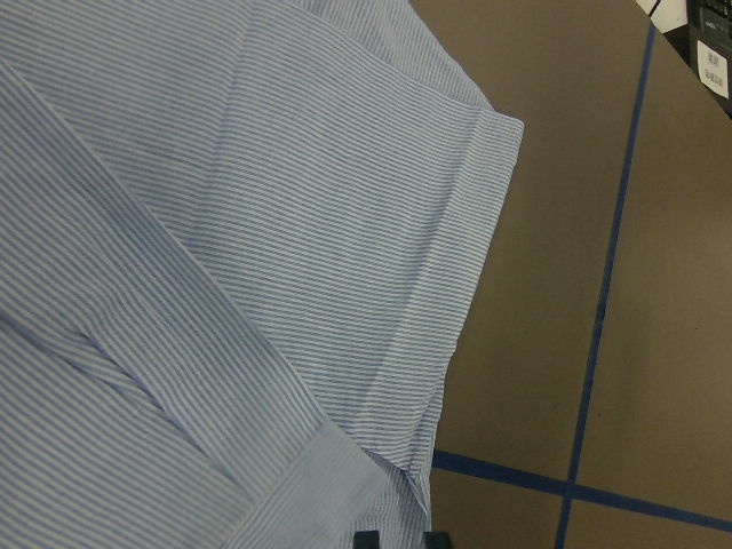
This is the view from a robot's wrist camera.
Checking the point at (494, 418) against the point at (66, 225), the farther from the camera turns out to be the point at (494, 418).
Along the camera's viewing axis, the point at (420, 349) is 28.2 cm out.
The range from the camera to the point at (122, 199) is 19.7 cm.
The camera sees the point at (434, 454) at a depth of 29.9 cm.
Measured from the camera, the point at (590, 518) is 38.2 cm away.
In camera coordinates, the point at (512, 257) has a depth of 34.5 cm.
